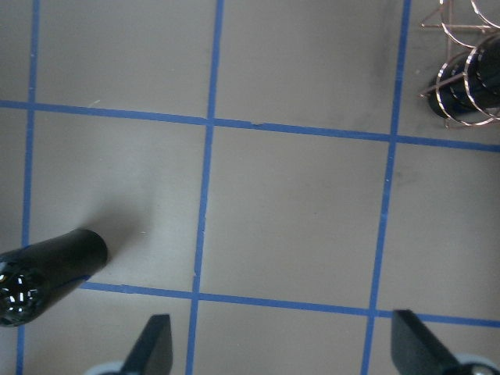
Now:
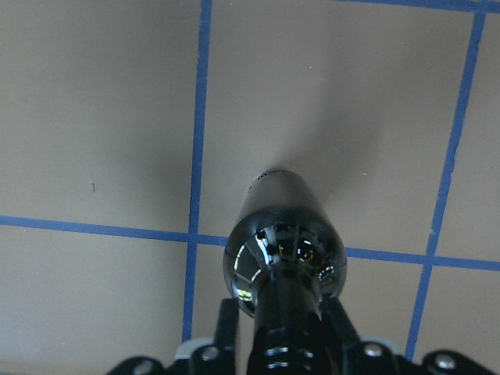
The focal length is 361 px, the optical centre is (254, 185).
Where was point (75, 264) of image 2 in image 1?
out of view
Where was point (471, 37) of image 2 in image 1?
[206, 141]
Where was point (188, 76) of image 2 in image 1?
[20, 164]
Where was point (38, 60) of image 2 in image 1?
out of view
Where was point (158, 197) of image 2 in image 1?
out of view
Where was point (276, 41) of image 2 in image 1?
[78, 142]
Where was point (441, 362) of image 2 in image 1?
on the gripper
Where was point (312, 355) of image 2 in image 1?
on the gripper
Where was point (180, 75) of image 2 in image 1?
[14, 164]
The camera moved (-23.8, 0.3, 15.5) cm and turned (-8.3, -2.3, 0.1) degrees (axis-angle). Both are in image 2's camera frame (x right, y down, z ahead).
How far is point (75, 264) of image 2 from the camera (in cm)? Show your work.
In image 1: out of view, so can't triangulate
Depth ≈ 38.4 cm
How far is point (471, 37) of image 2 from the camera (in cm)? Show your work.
In image 1: (206, 141)
Lens distortion: small
Corrected for the turn = (206, 141) rotated by (8.3, 2.3, -0.1) degrees = (219, 87)
Disparity in x = 219 - 471 = -252 px
Pixels from centre = 219 - 254 = -35 px
Depth = (focal length × move right - pixels from centre × move ahead) / disparity = (361 × (-23.8) - (-35) × 15.5) / (-252) = (-8591.8 - (-542.5)) / (-252) = -8049.3 / (-252) = 31.9 cm
